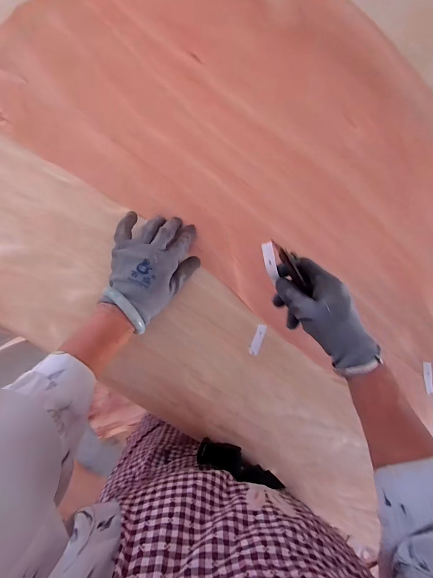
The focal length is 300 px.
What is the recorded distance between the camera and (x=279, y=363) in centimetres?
45.5

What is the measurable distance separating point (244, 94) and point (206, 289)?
301mm

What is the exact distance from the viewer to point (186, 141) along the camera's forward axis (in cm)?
44.2

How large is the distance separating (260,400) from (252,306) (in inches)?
5.72

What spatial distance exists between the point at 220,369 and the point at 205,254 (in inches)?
6.82

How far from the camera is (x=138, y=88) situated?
1.407 feet

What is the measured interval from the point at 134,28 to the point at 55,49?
114 mm

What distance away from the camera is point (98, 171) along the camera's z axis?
0.428 metres

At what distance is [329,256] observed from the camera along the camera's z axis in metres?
0.476

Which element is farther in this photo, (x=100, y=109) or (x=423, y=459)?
(x=100, y=109)

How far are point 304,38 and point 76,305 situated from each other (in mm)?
520

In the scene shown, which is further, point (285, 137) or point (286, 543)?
point (285, 137)

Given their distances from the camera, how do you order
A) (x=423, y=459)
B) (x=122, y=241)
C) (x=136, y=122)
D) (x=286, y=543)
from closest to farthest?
(x=286, y=543) → (x=423, y=459) → (x=122, y=241) → (x=136, y=122)

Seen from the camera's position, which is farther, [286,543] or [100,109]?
[100,109]

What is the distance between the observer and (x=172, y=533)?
0.799 feet

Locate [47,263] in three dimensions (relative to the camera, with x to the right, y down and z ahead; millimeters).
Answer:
(-238, -36, 422)

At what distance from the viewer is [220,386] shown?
1.476ft

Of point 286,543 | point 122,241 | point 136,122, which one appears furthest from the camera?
point 136,122

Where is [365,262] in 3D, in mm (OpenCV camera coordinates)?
(240, -42, 482)

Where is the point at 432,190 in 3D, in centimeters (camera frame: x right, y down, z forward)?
(34.1, -15.4, 47.2)

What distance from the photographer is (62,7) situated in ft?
1.361

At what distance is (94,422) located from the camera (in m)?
1.177

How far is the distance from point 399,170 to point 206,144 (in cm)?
30.4
